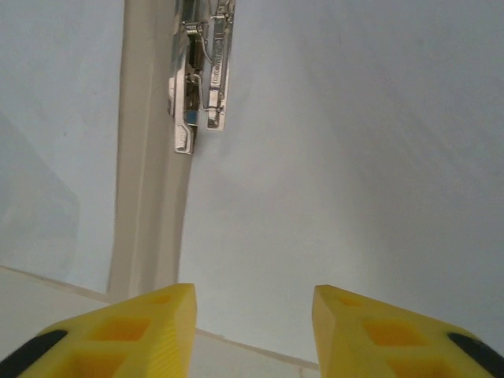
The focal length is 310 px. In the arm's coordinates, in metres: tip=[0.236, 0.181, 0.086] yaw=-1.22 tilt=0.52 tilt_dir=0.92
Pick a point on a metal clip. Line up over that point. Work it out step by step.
Metal clip: pixel (193, 13)
Spot straight below the gripper: (294, 248)
Offset right in the image ≈ -0.057 m
Offset up in the image ≈ 0.129 m
Image right, in the arm's axes = (cos(yaw), sin(yaw)) = (cos(-1.22), sin(-1.22)) = (0.344, -0.939)
Image up, in the arm's axes = (-sin(yaw), cos(yaw)) = (0.939, 0.344)
Move = offset right · image right + offset up · image up = -0.057 · (0.344, -0.939) + 0.129 · (0.939, 0.344) = (0.102, 0.098) m
Target = tip + move = (0.236, 0.181) + (0.102, 0.098) = (0.338, 0.279) m
Distance to move = √(0.102² + 0.098²) = 0.141 m
Lined up to begin with (within 0.02 m)? 0.141 ≥ 0.02, so no
